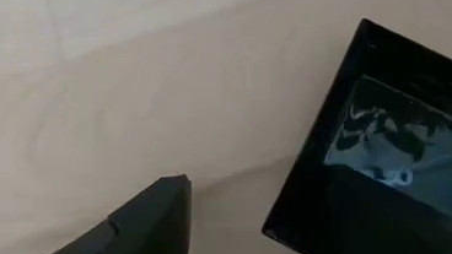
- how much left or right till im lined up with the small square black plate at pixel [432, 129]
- 47 millimeters to the right
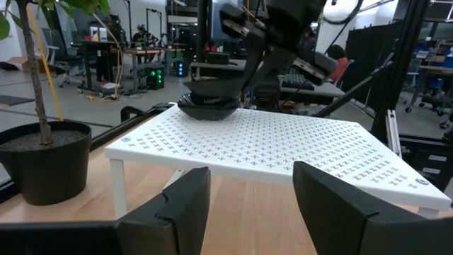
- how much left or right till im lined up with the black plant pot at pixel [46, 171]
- 264 millimeters to the left
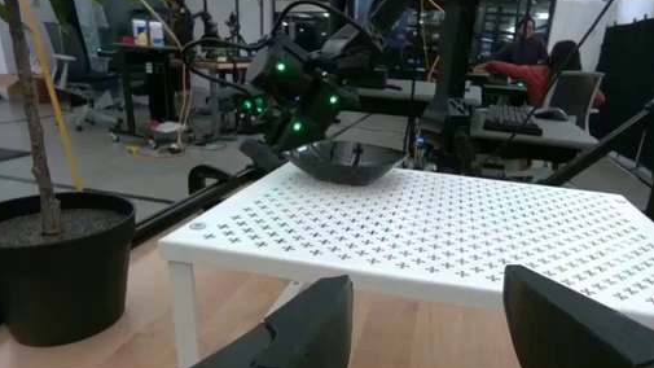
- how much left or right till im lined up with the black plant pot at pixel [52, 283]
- 263 millimeters to the left
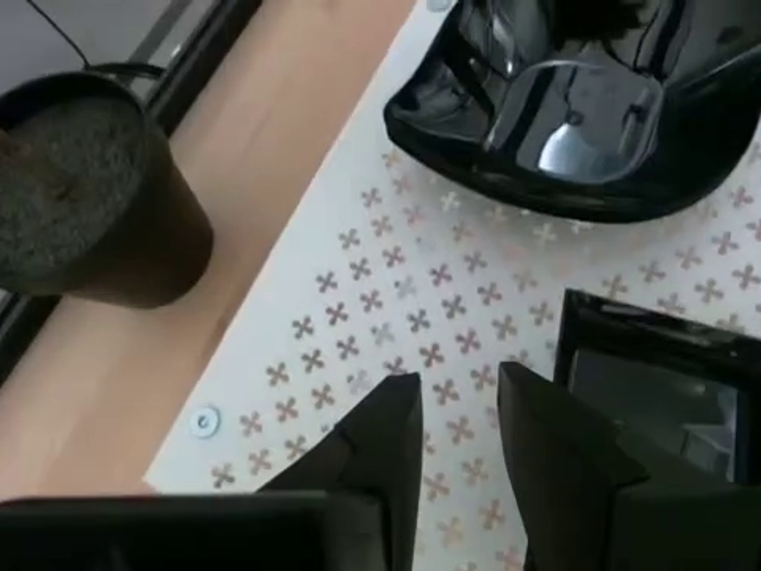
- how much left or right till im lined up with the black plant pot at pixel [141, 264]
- 149 millimeters to the left
